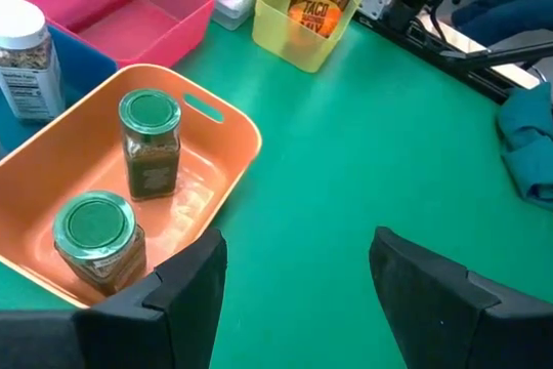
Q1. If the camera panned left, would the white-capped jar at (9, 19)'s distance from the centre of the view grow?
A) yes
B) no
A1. B

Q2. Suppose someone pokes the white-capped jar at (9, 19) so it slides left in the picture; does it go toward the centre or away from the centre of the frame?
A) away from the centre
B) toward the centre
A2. A

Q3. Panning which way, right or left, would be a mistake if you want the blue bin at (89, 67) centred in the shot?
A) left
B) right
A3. B

